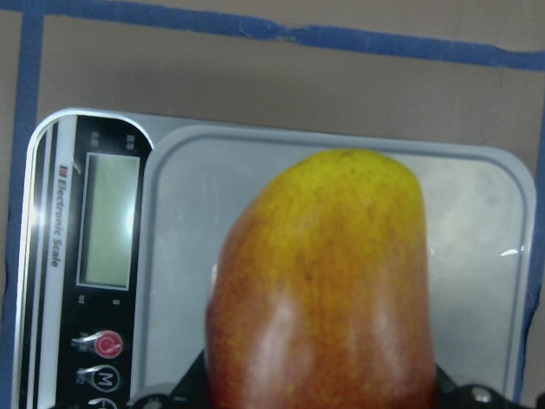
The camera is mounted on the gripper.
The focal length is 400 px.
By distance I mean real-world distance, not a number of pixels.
Question: Point (x=510, y=120) and point (x=173, y=217): distance? No need to be exact.
Answer: Approximately 16 centimeters

Question: What's farther from the viewpoint: point (x=510, y=120) or point (x=181, y=367)?
Answer: Point (x=510, y=120)

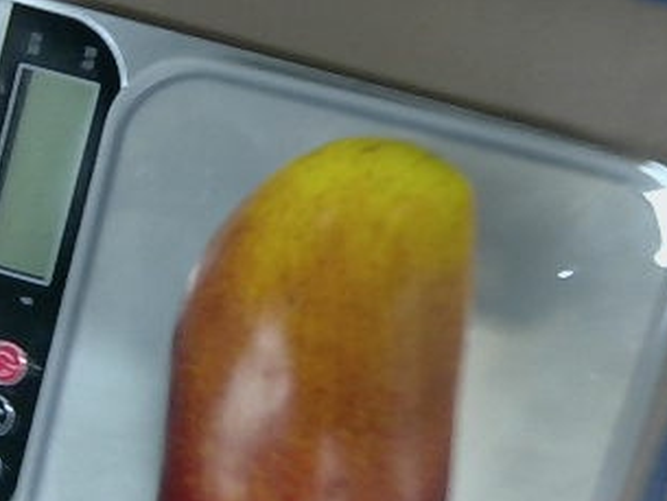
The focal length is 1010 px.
Question: Point (x=499, y=495) and point (x=624, y=68): distance? No need to be exact.
Answer: Approximately 12 centimeters

